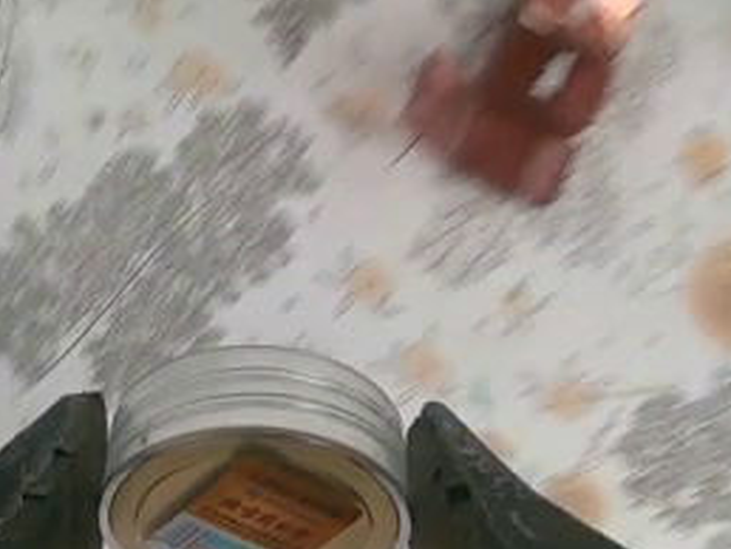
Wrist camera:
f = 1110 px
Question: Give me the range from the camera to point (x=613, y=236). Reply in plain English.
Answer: In camera coordinates, point (x=613, y=236) has a depth of 420mm.

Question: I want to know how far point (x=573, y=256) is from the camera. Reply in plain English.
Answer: Point (x=573, y=256) has a depth from the camera of 417mm.

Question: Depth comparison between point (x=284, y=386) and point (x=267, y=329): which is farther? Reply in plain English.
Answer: As for point (x=284, y=386) and point (x=267, y=329), the farther away is point (x=267, y=329).

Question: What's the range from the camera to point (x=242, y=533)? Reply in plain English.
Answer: The distance from the camera to point (x=242, y=533) is 140mm.

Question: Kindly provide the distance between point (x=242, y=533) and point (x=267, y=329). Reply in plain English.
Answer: Going straight from point (x=242, y=533) to point (x=267, y=329) covers 256mm.

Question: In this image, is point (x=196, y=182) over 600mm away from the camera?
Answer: No.

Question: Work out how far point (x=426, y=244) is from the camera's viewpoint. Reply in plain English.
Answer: Looking through the camera, point (x=426, y=244) is about 405mm away.

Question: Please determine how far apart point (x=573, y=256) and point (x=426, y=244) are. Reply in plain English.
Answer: Measured in 3D, the distance from point (x=573, y=256) to point (x=426, y=244) is 56mm.

